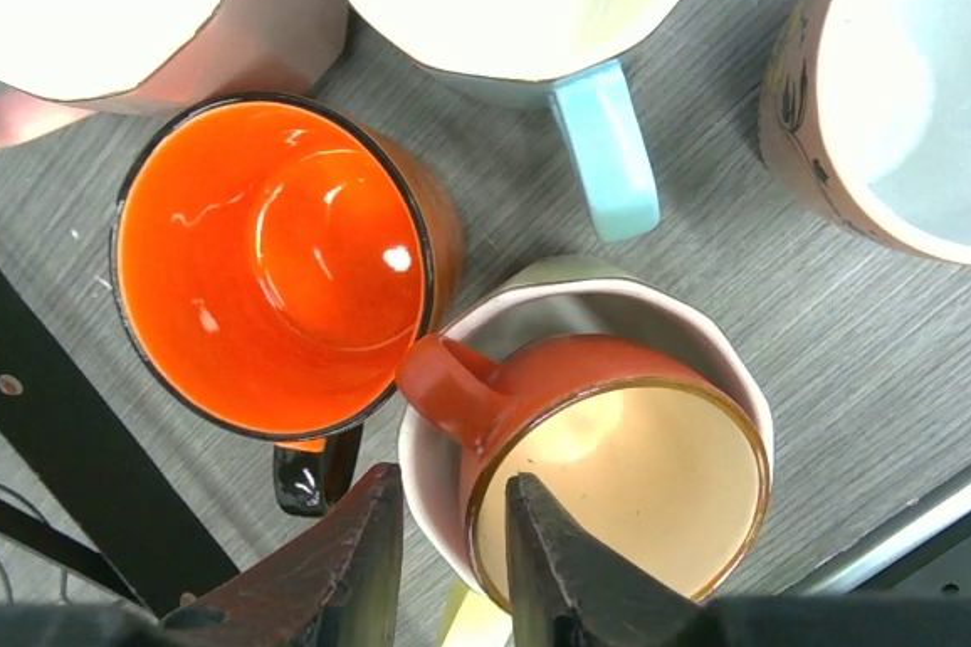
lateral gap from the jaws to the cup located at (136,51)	0.07 m left
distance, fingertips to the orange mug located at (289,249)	0.15 m
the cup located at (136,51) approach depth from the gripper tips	0.07 m
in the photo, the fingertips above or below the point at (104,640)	above
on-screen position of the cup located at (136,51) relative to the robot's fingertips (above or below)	above
